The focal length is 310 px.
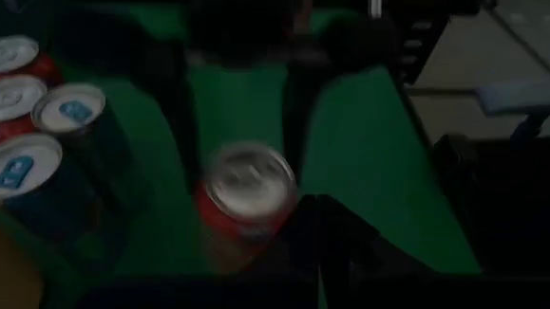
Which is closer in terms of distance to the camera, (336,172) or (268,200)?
(268,200)

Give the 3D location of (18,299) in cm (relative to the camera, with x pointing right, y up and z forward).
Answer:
(-20.1, -11.5, 24.5)

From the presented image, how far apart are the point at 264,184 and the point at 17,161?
0.170 metres

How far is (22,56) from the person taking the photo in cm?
29.6

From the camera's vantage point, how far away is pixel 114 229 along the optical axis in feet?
1.024

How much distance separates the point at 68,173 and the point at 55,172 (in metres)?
0.015

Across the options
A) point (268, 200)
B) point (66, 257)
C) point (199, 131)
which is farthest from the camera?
point (199, 131)

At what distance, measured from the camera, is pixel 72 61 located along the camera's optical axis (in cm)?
15.3

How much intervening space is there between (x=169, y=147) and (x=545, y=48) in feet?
9.664

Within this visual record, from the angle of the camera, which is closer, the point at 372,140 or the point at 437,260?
the point at 437,260

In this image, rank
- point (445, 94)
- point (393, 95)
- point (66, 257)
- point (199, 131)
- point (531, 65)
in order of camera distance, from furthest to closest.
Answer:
point (531, 65)
point (445, 94)
point (393, 95)
point (199, 131)
point (66, 257)

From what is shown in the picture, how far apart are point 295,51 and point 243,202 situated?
0.095 metres

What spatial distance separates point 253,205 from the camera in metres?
0.166

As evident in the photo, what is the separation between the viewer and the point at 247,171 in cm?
18.0

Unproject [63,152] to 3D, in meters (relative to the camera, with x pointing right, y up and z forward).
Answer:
(-0.149, 0.002, 0.218)

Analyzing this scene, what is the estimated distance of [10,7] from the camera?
416mm

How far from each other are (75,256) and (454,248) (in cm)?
38.2

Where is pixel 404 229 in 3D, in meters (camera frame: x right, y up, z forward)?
(0.145, -0.085, 0.340)

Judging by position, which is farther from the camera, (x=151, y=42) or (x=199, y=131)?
(x=199, y=131)

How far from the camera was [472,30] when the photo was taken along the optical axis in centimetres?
231.3

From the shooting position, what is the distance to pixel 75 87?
256 millimetres

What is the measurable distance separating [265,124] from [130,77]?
0.883 feet

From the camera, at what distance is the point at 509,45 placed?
2.228 m
